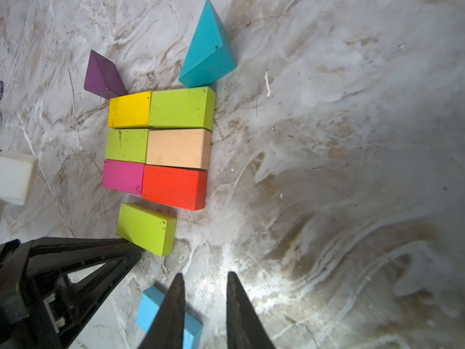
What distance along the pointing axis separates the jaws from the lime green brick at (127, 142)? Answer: 12 cm
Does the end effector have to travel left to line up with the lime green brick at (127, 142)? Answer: yes
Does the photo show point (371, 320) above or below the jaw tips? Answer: below
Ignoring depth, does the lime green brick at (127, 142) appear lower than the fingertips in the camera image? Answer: no
